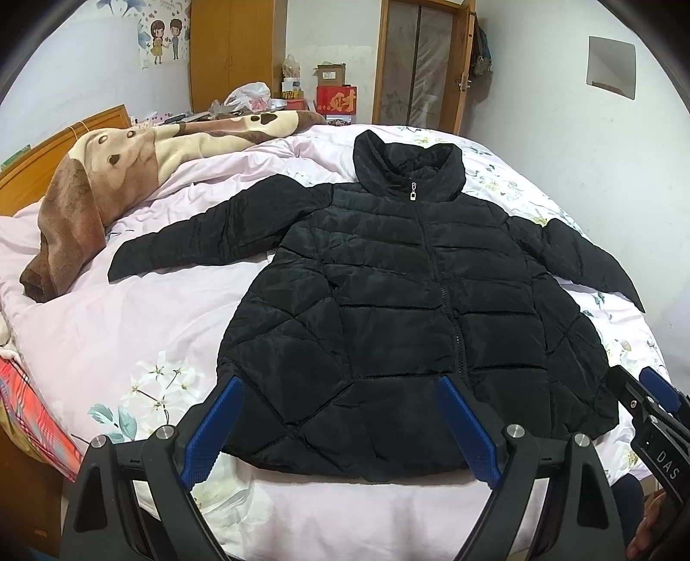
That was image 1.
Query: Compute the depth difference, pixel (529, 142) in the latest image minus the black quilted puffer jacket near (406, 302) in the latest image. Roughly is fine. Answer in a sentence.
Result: Depth-wise, pixel (529, 142) in the latest image exceeds the black quilted puffer jacket near (406, 302) in the latest image by 973 millimetres.
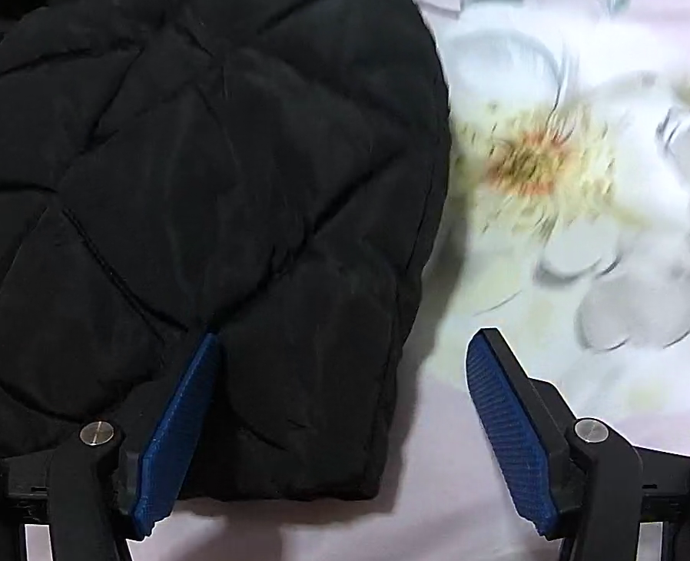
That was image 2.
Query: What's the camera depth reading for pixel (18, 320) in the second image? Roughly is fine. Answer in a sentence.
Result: The picture puts pixel (18, 320) in the second image at a depth of 128 millimetres.
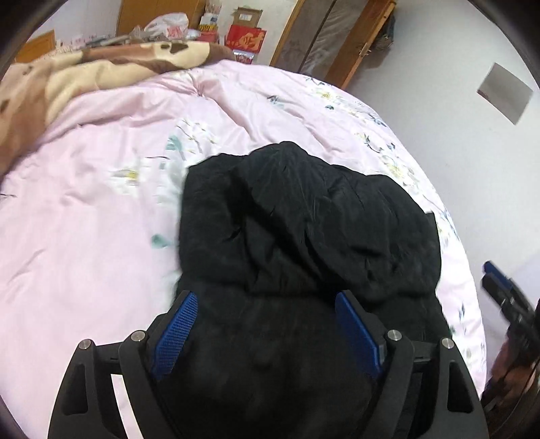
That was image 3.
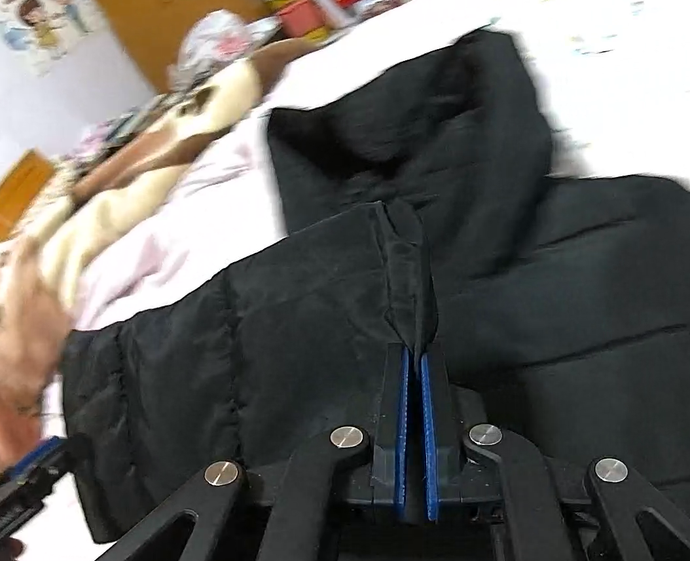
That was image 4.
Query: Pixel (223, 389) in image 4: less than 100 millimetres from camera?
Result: No.
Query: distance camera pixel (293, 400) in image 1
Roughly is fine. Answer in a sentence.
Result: Along the camera's viewing axis, pixel (293, 400) in image 1 is 220 millimetres out.
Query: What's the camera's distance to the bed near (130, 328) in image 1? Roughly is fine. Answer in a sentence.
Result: The picture puts the bed near (130, 328) in image 1 at a depth of 307 millimetres.
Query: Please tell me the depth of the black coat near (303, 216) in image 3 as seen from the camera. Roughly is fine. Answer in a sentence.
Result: The depth of the black coat near (303, 216) in image 3 is 226 millimetres.
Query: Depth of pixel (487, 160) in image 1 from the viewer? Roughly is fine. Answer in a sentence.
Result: From the lens, pixel (487, 160) in image 1 is about 787 millimetres away.
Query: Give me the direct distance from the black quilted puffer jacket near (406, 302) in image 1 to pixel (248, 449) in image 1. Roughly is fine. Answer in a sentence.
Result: The real-world distance between the black quilted puffer jacket near (406, 302) in image 1 and pixel (248, 449) in image 1 is approximately 231 millimetres.
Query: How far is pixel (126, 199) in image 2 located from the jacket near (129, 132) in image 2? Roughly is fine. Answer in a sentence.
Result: From pixel (126, 199) in image 2 to the jacket near (129, 132) in image 2 it is 32 millimetres.
